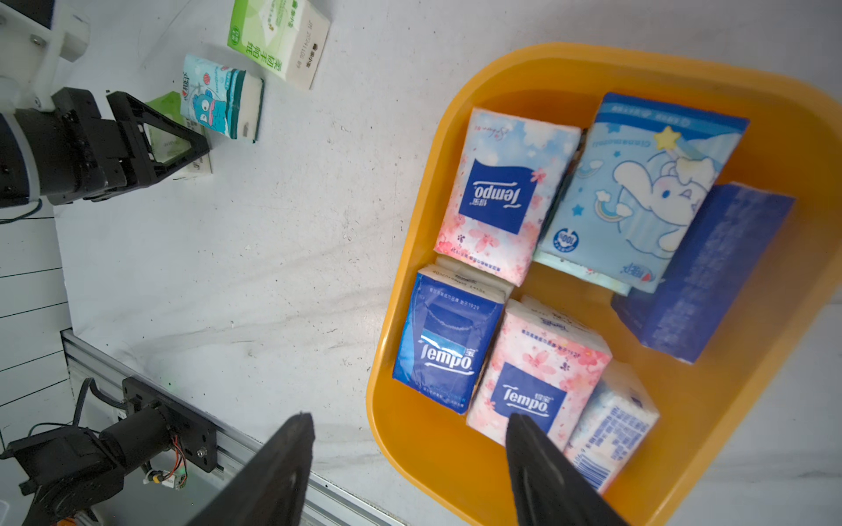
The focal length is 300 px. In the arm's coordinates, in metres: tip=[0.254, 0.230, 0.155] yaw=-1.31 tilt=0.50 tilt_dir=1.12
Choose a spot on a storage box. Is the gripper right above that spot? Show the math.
Storage box: at (410, 432)
Spot straight below the gripper: (466, 337)
Error right in the picture ≈ -0.042 m
Error up in the picture ≈ -0.080 m
Picture right, in the arm's axes = (cos(yaw), sin(yaw)) = (cos(-1.31), sin(-1.31)) = (0.258, -0.966)
Picture up, in the arm's axes = (-sin(yaw), cos(yaw)) = (0.966, 0.258)
Move = error right × picture right + error up × picture up = -0.042 × (0.258, -0.966) + (-0.080) × (0.966, 0.258) = (-0.088, 0.020) m
Target = tip + move = (0.254, 0.230) + (-0.088, 0.020) = (0.166, 0.250) m
Length of the move = √((-0.088)² + 0.020²) = 0.090 m
Lined up (within 0.02 m)? 0.090 ≥ 0.02, so no
